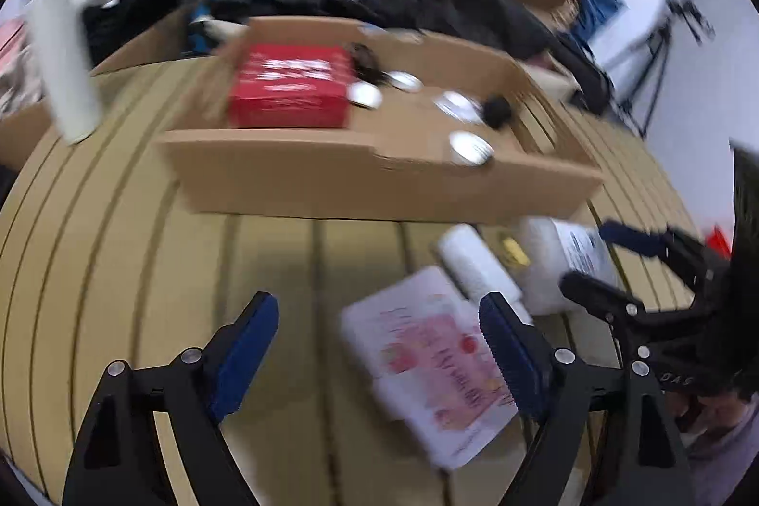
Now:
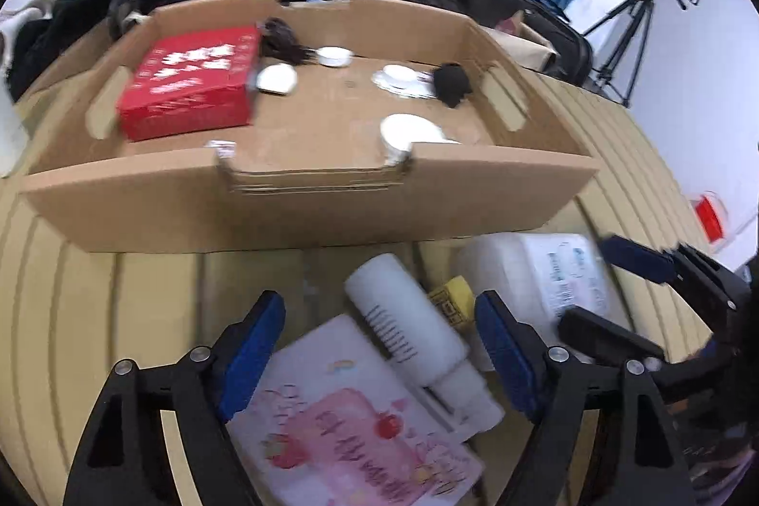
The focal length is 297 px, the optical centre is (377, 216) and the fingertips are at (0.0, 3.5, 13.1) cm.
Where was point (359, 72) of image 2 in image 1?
[425, 96]
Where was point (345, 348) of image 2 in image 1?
[438, 286]
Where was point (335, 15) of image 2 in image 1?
[408, 47]
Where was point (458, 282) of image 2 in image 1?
[512, 244]
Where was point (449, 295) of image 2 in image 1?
[508, 254]
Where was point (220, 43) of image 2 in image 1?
[314, 57]
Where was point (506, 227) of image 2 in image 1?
[543, 213]
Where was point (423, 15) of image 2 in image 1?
[477, 54]
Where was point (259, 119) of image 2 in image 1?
[352, 125]
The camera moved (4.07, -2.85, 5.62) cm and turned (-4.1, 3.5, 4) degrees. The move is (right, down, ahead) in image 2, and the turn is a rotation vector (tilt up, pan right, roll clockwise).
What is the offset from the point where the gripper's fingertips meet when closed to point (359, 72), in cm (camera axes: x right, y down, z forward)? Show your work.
Same point in image 1: (425, 96)
Lens distortion: too large to triangulate
Depth ≈ 24.7 cm
Right of the camera ≈ -1.6 cm
Down from the camera ≈ -13.1 cm
Offset = (right, down, depth) - fingertips = (-1.6, -13.1, 24.7) - (0.0, 3.5, 13.1) = (-1.6, -16.6, 11.6) cm
Would the fingertips close on that exact spot? no
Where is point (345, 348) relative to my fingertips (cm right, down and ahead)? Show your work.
Same point in image 1: (438, 286)
Lens distortion: too large to triangulate
Depth ≈ 11.4 cm
Right of the camera ≈ -1.3 cm
Down from the camera ≈ 5.5 cm
Offset = (right, down, depth) - fingertips = (-1.3, 5.5, 11.4) - (0.0, 3.5, 13.1) = (-1.3, 2.0, -1.7) cm
Would the fingertips close on that exact spot? maybe
